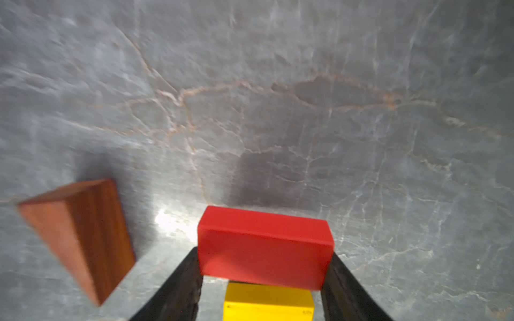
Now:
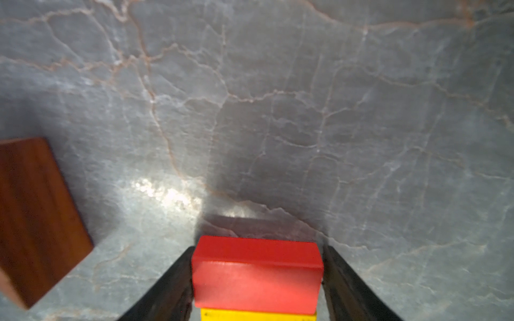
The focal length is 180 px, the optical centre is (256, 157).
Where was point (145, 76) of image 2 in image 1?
[189, 138]
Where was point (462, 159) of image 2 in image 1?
[403, 188]
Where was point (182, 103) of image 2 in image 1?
[213, 154]
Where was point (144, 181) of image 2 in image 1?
[181, 208]
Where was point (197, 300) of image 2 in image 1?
moved
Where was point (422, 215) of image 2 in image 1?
[382, 229]
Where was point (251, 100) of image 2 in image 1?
[260, 152]
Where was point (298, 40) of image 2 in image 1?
[289, 116]
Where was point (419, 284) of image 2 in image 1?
[389, 285]
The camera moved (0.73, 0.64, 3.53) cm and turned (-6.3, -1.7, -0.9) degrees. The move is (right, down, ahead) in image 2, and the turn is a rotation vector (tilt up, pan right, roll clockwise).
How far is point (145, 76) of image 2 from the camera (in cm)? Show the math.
Same point in image 1: (189, 138)
Lens distortion: small, but non-square pixels can throw off triangulation
Depth: about 7.0 cm
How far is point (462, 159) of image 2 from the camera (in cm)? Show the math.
Same point in image 1: (403, 188)
Lens distortion: small
Corrected for the turn = (403, 188) rotated by (6.3, 1.7, 0.9) degrees = (410, 171)
Shift in x = 410 - 462 = -52 px
Pixels from centre = 410 - 256 = 154 px
Depth = (focal length * move right - pixels from centre * move ahead) / shift = (180 * 0.73 - 154 * 3.53) / (-52) = (131.4 - 543.62) / (-52) = -412.22 / (-52) = 7.9 cm
